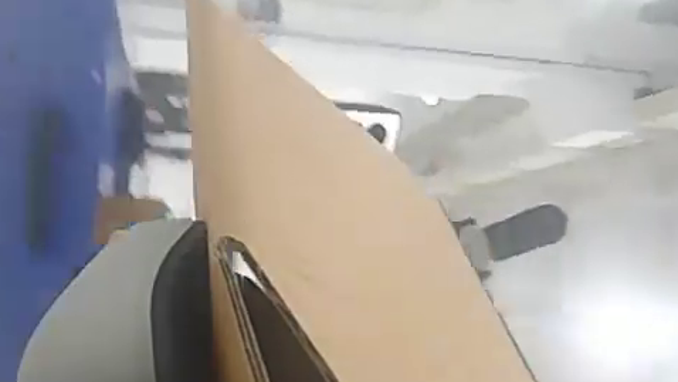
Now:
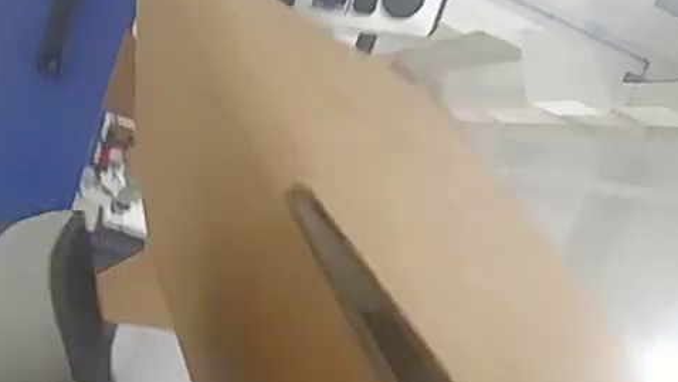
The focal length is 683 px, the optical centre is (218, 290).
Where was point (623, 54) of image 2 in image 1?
[625, 74]
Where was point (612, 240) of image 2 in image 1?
out of view
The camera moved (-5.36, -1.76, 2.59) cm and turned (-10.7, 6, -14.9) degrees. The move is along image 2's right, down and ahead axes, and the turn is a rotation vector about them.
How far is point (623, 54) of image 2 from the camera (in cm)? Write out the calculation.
Match in image 1: (625, 74)
Lens distortion: too large to triangulate
Estimated depth ≈ 588.3 cm
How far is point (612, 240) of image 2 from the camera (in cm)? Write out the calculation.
Match in image 1: out of view, so can't triangulate
Estimated depth ≈ 612.6 cm
